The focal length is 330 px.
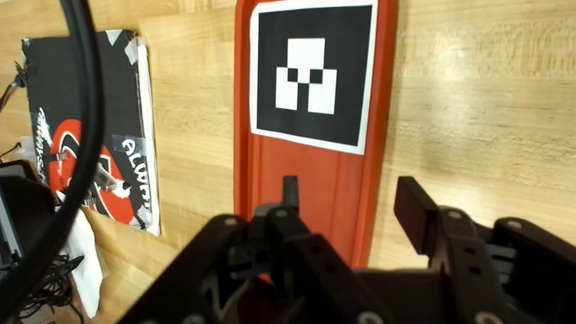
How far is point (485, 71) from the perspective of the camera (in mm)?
171

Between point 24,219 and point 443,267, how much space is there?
561mm

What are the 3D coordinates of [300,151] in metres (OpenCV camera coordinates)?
(0.009, -0.008, 0.243)

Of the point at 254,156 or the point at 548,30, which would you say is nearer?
the point at 548,30

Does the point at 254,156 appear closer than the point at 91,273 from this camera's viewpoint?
Yes

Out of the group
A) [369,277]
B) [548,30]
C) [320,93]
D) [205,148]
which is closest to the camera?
[369,277]

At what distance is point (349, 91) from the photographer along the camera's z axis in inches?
8.21

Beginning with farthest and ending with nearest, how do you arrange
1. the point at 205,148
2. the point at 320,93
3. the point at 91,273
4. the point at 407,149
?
the point at 91,273, the point at 205,148, the point at 320,93, the point at 407,149

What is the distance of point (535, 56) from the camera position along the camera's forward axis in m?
0.16

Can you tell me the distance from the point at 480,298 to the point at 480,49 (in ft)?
0.47

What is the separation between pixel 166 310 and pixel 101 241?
17.27 inches

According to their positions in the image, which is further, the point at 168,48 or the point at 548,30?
the point at 168,48

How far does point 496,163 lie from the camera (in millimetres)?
175

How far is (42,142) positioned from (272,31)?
0.43 metres

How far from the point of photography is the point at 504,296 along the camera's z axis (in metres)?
0.08

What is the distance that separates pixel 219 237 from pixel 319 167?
0.452 ft

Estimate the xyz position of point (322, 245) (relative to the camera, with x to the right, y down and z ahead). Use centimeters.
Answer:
(1.0, 2.5, 9.8)

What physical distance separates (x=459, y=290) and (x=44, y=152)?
576mm

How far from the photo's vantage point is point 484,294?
7.7 cm

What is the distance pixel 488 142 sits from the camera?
0.18 m

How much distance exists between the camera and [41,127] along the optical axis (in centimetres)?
47.8

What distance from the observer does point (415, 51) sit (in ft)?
0.62

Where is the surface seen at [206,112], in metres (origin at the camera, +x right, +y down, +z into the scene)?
(-0.073, -0.045, 0.292)
